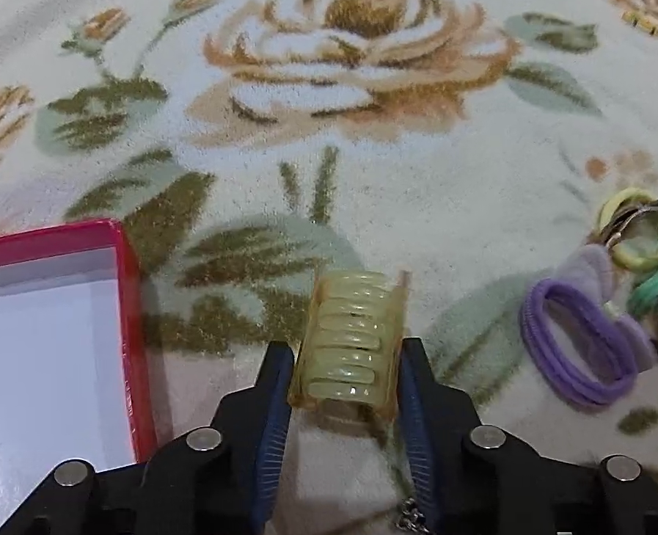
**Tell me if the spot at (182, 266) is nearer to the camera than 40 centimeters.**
yes

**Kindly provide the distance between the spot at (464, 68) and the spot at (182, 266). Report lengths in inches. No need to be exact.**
6 inches

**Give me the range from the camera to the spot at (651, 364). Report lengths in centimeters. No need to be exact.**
12 centimeters

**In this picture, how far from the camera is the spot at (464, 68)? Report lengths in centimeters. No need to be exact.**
18 centimeters

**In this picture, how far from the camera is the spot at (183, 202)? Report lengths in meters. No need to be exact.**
0.16 meters

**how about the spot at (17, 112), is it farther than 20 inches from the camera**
no

